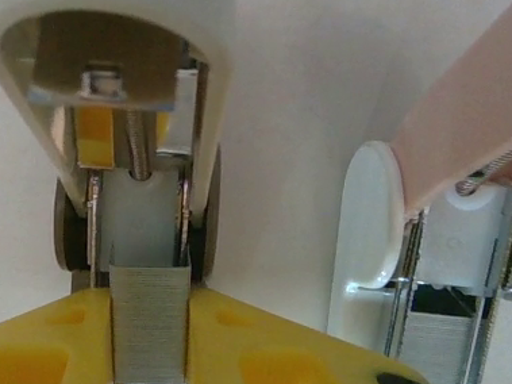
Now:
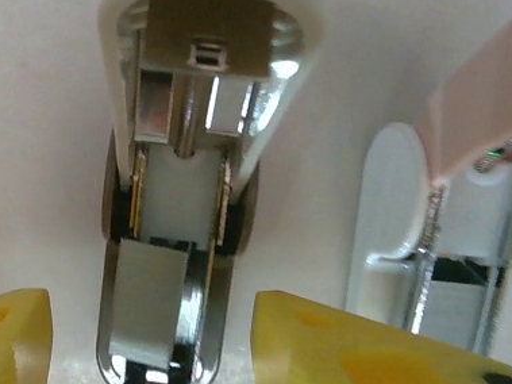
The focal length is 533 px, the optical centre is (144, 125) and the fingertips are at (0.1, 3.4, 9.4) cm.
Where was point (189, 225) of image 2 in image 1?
[152, 250]
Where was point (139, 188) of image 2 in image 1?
[94, 215]
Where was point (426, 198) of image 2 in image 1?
[402, 223]
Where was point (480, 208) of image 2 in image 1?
[464, 234]
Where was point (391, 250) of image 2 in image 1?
[368, 279]
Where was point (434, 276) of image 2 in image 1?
[415, 307]
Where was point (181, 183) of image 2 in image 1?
[140, 207]
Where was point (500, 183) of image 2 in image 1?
[485, 207]
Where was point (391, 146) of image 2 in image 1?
[366, 167]
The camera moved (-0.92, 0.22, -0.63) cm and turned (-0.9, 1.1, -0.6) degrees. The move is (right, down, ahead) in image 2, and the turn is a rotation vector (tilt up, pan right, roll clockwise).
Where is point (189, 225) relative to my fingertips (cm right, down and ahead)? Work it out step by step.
Match in image 1: (152, 250)
Lens distortion: small
With the camera's turn undone = (152, 250) rotated by (0.9, -1.1, 0.6) degrees = (140, 241)
Shift in x = 140 - 189 = -49 px
Pixels from centre = 140 - 144 = -4 px
Depth = (focal length · move right - pixels from centre · move ahead) / shift = (533 · (-0.92) - (-4) · (-0.63)) / (-49) = (-490.36 - 2.52) / (-49) = -492.88 / (-49) = 10.1 cm
Right of the camera = (x - centre x) · depth / focal length = (189 - 144) · 10.1 / 533 = 0.9 cm
Down from the camera = (y - centre y) · depth / focal length = (225 - 125) · 10.1 / 533 = 1.9 cm
From the fingertips = (right, down, depth) - fingertips = (0.9, 1.9, 10.1) - (0.1, 3.4, 9.4) = (0.8, -1.5, 0.7) cm
Between the fingers? maybe
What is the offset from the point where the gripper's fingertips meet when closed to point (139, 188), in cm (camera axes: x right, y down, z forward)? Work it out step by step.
Match in image 1: (94, 215)
Lens distortion: small
With the camera's turn undone = (94, 215) rotated by (0.9, -1.1, 0.6) degrees = (83, 206)
Shift in x = 83 - 139 = -56 px
Pixels from centre = 83 - 144 = -61 px
Depth = (focal length · move right - pixels from centre · move ahead) / shift = (533 · (-0.92) - (-61) · (-0.63)) / (-56) = (-490.36 - 38.43) / (-56) = -528.79 / (-56) = 9.4 cm
Right of the camera = (x - centre x) · depth / focal length = (139 - 144) · 9.4 / 533 = -0.1 cm
Down from the camera = (y - centre y) · depth / focal length = (188 - 125) · 9.4 / 533 = 1.1 cm
From the fingertips = (right, down, depth) - fingertips = (-0.1, 1.1, 9.4) - (0.1, 3.4, 9.4) = (-0.2, -2.3, 0.0) cm
Between the fingers? no
